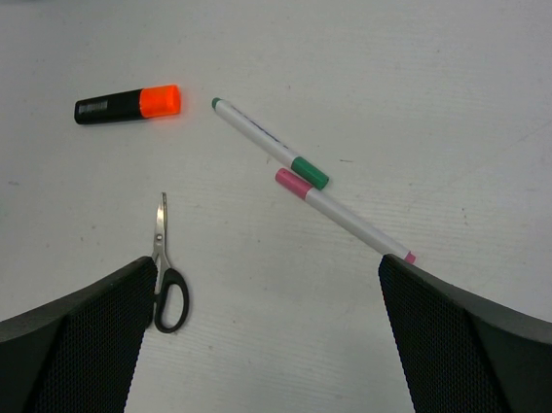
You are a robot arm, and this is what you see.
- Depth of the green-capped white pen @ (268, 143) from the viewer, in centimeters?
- 31.6cm
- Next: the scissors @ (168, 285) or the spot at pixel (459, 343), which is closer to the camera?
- the spot at pixel (459, 343)
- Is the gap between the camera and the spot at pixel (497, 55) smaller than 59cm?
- yes
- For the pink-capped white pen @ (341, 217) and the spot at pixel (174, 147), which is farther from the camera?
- the spot at pixel (174, 147)
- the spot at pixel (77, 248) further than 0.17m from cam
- yes
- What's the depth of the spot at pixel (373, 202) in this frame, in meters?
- 0.294m
